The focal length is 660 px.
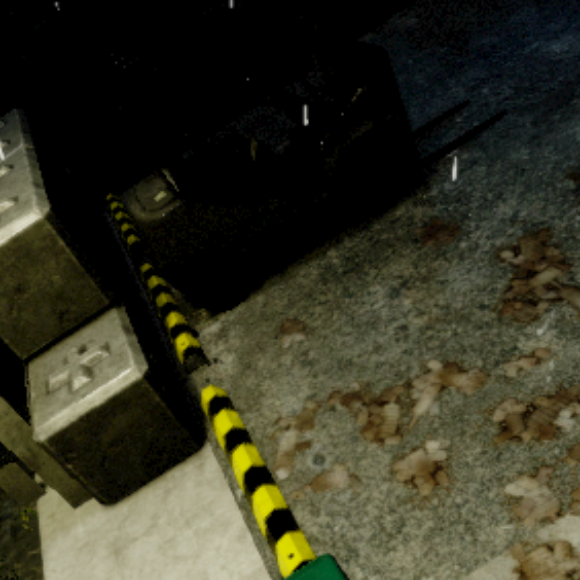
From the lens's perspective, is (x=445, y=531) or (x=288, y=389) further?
(x=288, y=389)

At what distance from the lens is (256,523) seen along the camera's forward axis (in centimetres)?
420

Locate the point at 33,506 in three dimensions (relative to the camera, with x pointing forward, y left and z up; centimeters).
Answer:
(628, 262, -221)

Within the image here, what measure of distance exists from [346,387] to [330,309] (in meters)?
1.02

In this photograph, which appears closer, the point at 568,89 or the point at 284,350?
the point at 284,350

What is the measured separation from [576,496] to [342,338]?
2.31 m

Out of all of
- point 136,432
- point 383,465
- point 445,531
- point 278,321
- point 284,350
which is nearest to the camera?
point 445,531

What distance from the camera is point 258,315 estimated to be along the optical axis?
20.2ft

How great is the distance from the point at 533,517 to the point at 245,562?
5.96 ft

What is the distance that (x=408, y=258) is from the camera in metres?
5.86

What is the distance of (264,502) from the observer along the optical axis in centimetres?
411

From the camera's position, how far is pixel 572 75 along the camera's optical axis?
7094mm

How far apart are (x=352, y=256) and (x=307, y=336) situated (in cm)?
104

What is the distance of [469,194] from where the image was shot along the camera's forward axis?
622 centimetres

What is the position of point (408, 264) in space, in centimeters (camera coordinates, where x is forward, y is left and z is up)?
(579, -98, 16)

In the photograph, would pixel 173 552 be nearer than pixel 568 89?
Yes

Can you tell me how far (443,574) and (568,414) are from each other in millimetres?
1252

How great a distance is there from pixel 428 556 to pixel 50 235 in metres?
3.55

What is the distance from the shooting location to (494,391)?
14.1ft

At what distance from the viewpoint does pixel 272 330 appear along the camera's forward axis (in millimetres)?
5869

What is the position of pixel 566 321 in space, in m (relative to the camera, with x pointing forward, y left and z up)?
(4.53, -1.83, -0.25)

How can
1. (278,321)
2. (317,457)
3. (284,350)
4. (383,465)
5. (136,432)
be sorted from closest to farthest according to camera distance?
(383,465) → (317,457) → (136,432) → (284,350) → (278,321)

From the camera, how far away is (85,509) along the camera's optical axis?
16.9 feet
